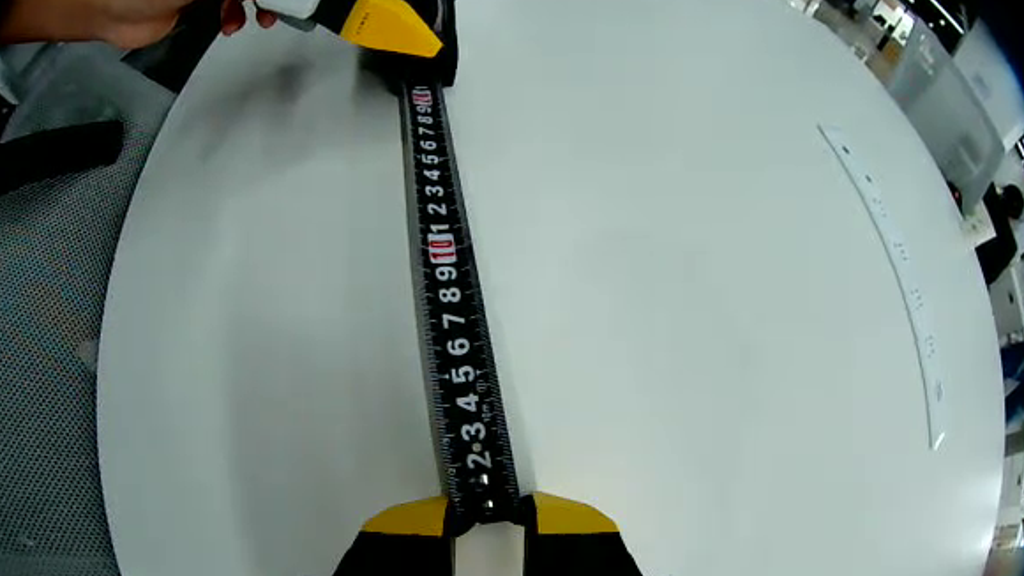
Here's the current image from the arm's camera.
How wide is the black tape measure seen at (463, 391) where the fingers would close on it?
approximately 2.3 cm

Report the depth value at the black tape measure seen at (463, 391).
approximately 11.8 cm

